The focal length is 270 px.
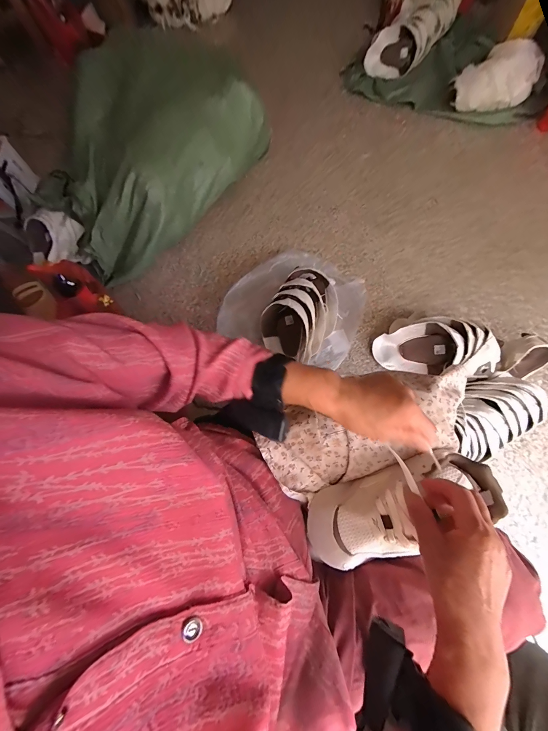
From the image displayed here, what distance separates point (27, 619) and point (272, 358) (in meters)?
0.25

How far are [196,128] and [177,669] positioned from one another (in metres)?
1.11

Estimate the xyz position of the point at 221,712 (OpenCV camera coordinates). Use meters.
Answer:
(-0.031, 0.204, 0.148)

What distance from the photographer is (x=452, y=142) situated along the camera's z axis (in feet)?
3.57

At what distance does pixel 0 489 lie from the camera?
0.14 meters

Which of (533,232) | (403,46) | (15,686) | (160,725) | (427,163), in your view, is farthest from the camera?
(403,46)

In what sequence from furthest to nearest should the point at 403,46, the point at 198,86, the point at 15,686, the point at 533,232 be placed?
the point at 403,46
the point at 533,232
the point at 198,86
the point at 15,686

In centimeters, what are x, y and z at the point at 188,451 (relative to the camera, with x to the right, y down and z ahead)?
(-6.5, 6.6, 20.1)

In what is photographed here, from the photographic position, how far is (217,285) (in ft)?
3.07

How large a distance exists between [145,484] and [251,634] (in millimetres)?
122

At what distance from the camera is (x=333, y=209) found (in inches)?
39.52

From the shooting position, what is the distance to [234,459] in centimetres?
32.0

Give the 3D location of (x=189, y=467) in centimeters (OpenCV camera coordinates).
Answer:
(-6.3, 7.7, 19.8)

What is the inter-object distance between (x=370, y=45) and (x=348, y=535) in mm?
1781

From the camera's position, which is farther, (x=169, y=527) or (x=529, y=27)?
(x=529, y=27)

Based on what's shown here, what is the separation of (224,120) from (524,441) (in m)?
1.29

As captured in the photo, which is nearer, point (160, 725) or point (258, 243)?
point (160, 725)

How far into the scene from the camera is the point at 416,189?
102.1 centimetres

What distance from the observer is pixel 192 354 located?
0.29 m

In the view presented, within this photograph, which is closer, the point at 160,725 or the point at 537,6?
the point at 160,725

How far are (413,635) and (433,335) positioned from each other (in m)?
0.69

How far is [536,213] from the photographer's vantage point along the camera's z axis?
0.98 m

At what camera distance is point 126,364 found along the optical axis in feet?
0.78
